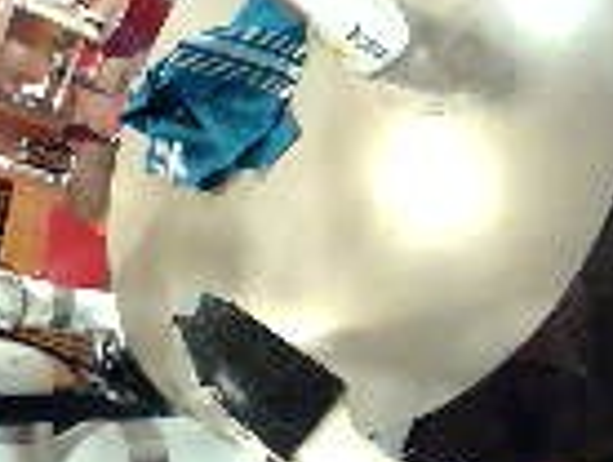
Q1. Compute the depth of the spot at x=113, y=339 in camera coordinates. I need it in inches. A rough figure will do.
A1. 28

Q2. Pick the nearer of the spot at x=384, y=82 and the spot at x=77, y=15.
A2. spot at x=384, y=82

Q3. Which has the larger depth value, the spot at x=166, y=162 or the spot at x=91, y=33?
A3. spot at x=91, y=33

Q4. Can you tell how far the spot at x=508, y=330 is from the camera, in inches? A rough figure will do.
A4. 8

